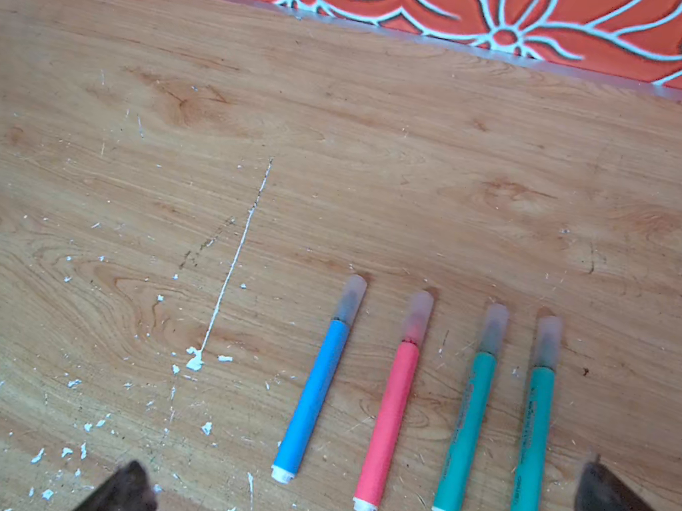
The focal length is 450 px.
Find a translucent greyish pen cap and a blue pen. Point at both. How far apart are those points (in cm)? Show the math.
Translucent greyish pen cap: pixel (421, 304), depth ≈ 32.1 cm
Blue pen: pixel (287, 463), depth ≈ 27.1 cm
Difference across the image ≈ 12.0 cm
Depth difference = 32.1 - 27.1 = 5.0 cm
Straight-line distance = √(difference across the image² + depth difference²) = √(12.0² + 5.0²) = 13.0 cm
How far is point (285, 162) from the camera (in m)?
0.403
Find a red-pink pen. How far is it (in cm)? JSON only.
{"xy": [367, 499], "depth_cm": 26.0}
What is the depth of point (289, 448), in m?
0.275
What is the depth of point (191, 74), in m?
0.465
